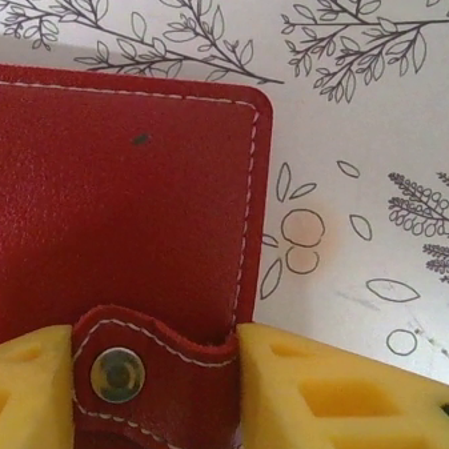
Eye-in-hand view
Using pixel coordinates with the origin at the top-left corner, does the metal snap button at 116,375 have a smaller x value than the red wallet?
no
Turn this photo 90° to the right: does the metal snap button at 116,375 end up above or below the red wallet?
below
